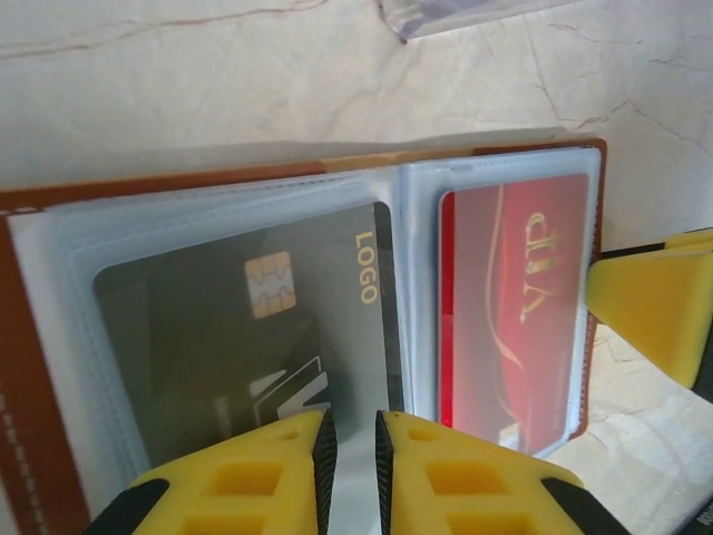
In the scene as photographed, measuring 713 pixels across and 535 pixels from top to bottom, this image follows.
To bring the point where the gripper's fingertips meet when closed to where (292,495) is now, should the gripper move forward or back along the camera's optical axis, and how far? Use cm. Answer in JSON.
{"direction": "back", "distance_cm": 3.4}

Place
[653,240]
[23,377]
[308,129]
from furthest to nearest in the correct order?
[653,240] → [308,129] → [23,377]

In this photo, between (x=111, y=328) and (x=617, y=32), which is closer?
(x=111, y=328)

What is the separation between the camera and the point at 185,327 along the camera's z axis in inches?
2.90

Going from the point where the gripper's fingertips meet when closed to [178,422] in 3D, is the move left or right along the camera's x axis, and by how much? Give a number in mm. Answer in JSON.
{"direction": "left", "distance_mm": 31}

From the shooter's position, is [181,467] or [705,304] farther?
[705,304]

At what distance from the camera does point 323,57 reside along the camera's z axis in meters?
0.08

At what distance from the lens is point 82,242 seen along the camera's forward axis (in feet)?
0.21

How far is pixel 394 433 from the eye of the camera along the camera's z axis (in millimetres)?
77

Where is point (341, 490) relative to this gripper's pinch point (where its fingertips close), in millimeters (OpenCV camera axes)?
(-3, 15, 6)

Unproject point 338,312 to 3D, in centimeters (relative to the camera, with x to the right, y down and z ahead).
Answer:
(-0.2, 0.9, 8.9)

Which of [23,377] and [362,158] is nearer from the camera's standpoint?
[23,377]

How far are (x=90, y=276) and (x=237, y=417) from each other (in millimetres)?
36

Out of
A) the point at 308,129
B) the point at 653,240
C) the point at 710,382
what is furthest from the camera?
the point at 653,240

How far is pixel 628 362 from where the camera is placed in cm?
18.3

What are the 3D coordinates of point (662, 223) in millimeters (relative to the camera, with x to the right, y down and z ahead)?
(124, -18, 172)

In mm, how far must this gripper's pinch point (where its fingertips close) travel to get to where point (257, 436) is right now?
25

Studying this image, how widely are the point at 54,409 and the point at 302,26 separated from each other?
7.7 centimetres

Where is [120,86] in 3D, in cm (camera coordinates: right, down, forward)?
(-3.5, -2.8, 6.7)

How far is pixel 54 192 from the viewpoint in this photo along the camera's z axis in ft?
0.21

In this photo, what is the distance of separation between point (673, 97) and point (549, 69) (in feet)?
0.24

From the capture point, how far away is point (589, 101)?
5.11 inches

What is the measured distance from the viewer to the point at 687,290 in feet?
0.35

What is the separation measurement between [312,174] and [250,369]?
0.126 ft

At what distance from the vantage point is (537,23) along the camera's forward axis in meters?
0.11

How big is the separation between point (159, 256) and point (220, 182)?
16 mm

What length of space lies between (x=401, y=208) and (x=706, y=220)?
179mm
